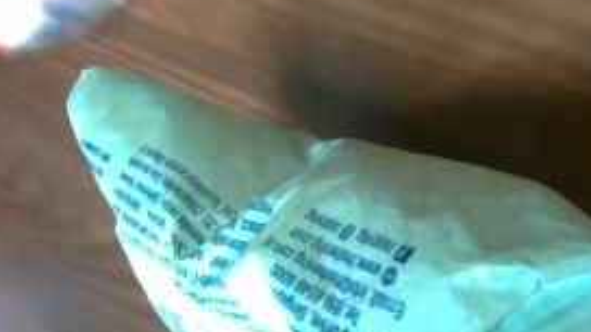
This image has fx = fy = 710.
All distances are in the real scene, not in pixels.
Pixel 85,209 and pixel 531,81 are 0.222 m apart.
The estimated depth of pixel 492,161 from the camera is 0.128 m.
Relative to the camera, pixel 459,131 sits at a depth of 0.131 m.
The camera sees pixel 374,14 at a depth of 0.137 m.
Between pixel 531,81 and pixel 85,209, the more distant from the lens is pixel 85,209.
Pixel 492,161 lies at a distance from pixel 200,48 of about 0.091 m.
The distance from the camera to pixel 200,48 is 0.190 m.
